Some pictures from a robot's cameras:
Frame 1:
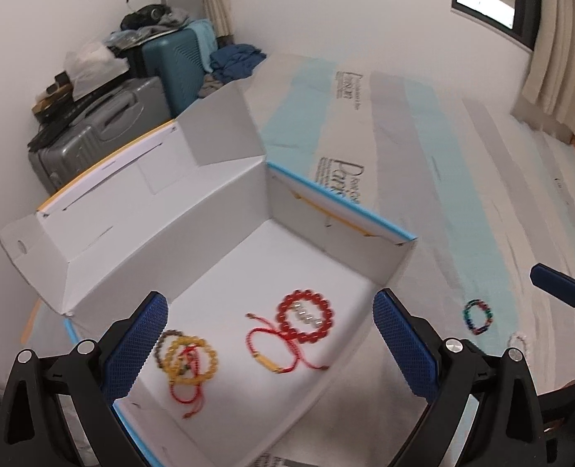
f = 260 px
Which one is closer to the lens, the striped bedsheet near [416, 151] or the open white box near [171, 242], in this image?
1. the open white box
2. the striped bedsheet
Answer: 1
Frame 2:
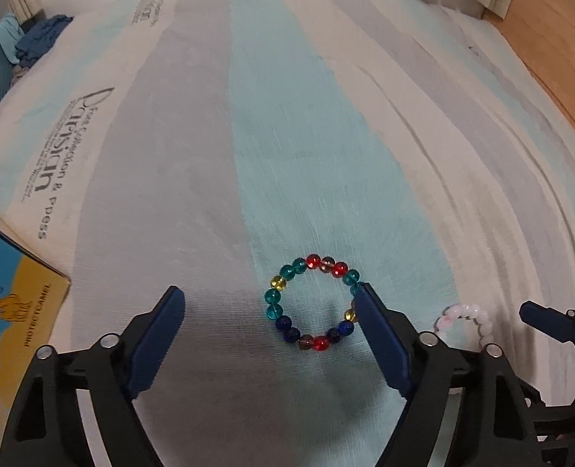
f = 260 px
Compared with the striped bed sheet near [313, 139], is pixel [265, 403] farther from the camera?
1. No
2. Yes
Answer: 1
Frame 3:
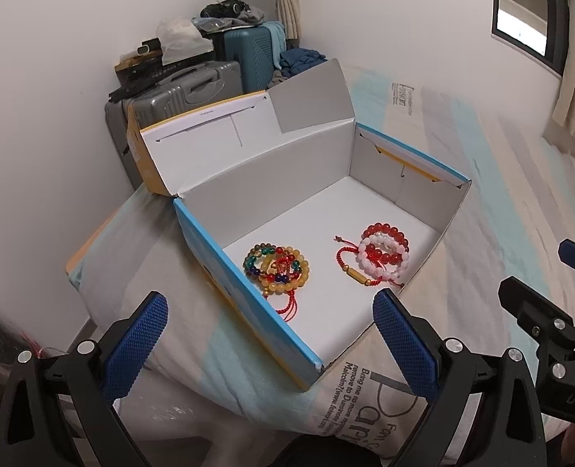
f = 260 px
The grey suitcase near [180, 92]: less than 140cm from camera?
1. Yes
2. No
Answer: 1
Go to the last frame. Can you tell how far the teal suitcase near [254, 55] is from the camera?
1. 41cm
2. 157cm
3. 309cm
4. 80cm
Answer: 4
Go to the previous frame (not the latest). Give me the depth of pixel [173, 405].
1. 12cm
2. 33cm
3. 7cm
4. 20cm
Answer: 1
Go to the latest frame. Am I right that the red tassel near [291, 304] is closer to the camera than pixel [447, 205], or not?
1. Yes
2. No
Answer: 1
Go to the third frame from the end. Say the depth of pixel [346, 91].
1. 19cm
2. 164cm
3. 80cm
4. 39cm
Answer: 3
